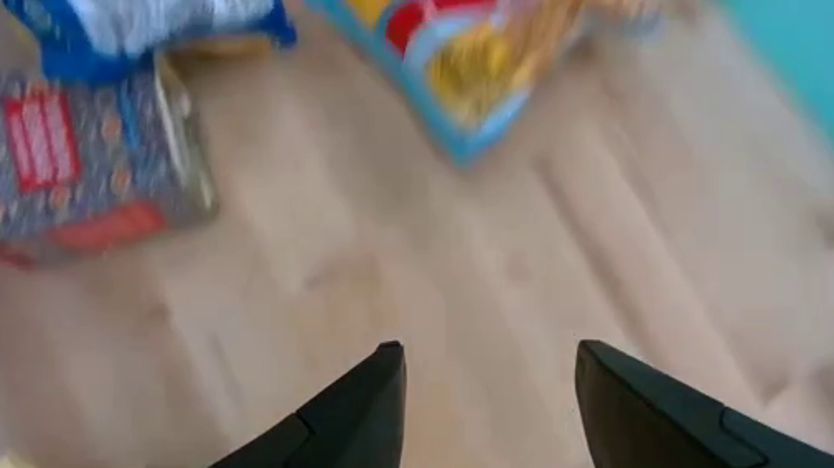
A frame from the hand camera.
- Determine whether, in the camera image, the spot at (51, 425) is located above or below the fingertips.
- below
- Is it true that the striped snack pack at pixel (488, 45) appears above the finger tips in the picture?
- yes
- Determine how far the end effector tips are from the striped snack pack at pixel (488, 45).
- 6 in
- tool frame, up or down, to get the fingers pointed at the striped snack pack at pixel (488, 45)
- up
